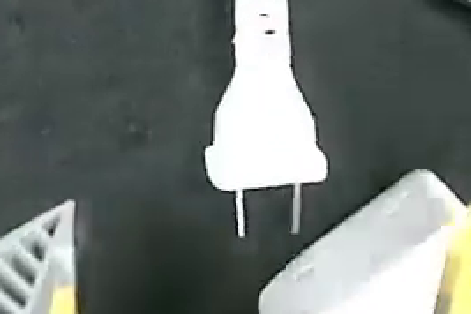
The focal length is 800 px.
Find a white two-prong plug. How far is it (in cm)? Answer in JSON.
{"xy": [263, 147], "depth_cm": 15.3}
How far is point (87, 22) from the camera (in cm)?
16.6
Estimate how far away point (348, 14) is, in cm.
17.0
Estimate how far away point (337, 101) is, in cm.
17.4
